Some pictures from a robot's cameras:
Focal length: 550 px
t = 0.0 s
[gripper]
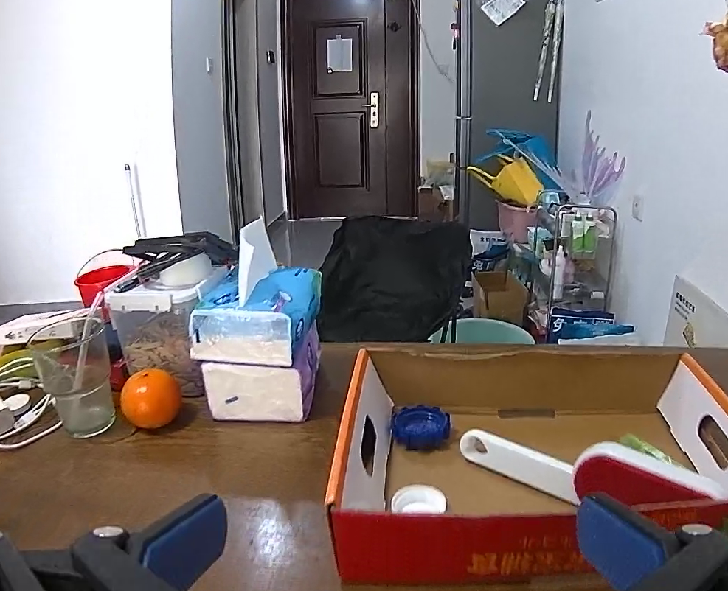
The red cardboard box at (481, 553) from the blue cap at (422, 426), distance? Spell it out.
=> eighteen centimetres
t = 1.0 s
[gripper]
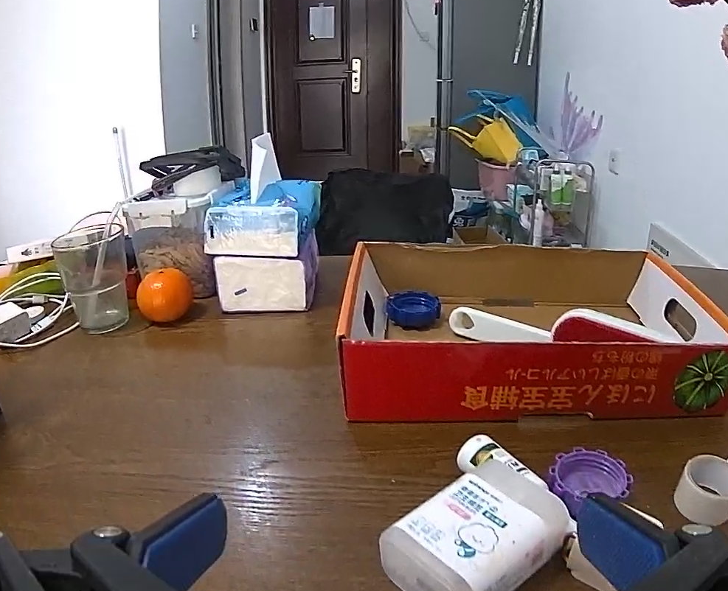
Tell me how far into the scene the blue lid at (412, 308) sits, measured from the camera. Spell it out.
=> fifty-seven centimetres
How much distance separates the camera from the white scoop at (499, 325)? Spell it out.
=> fifty centimetres
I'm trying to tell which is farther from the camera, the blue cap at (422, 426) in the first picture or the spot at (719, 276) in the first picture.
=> the spot at (719, 276) in the first picture
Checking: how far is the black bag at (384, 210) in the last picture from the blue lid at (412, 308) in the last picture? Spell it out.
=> one hundred thirty-six centimetres
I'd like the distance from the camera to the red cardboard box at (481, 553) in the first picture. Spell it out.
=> thirty-one centimetres
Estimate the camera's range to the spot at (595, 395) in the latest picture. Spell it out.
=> thirty-nine centimetres
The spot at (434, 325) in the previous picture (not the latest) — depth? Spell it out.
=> one hundred sixty-two centimetres
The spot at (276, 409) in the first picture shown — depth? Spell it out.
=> fifty-three centimetres
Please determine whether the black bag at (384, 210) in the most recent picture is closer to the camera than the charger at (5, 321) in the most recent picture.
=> no
